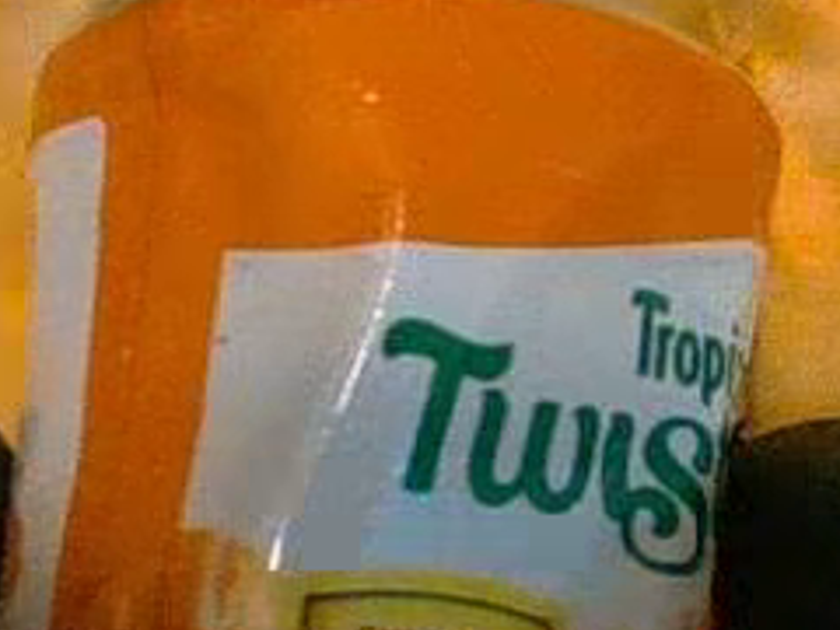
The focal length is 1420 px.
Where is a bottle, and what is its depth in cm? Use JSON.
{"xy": [407, 152], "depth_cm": 7.8}
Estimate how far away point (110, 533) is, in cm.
8.0
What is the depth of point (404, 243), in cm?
7.8
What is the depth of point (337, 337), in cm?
7.7
